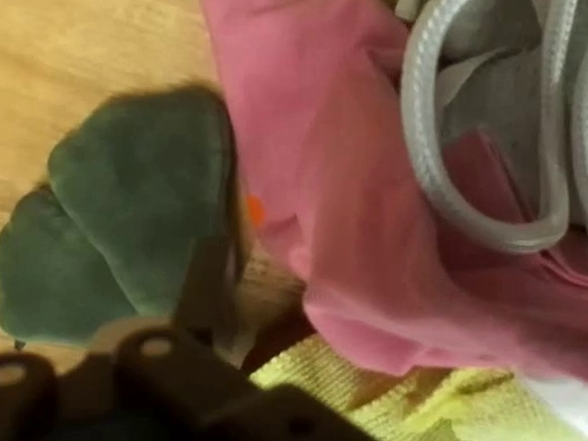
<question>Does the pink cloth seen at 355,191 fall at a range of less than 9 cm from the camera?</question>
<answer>nope</answer>
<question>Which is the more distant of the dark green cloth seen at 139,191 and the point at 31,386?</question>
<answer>Of the pair the dark green cloth seen at 139,191 and the point at 31,386, the one farther out is the dark green cloth seen at 139,191.</answer>
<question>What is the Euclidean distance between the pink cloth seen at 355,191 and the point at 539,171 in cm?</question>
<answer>The distance separating the pink cloth seen at 355,191 and the point at 539,171 is roughly 5.2 cm.</answer>
